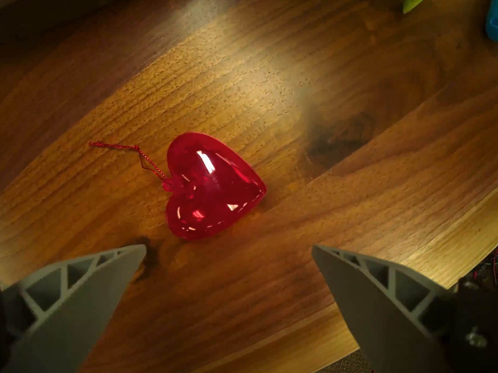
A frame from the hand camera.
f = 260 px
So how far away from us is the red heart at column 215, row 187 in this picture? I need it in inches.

I'd say 6.3 in.

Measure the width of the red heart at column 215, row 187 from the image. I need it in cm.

About 6.1 cm, judging by the image.

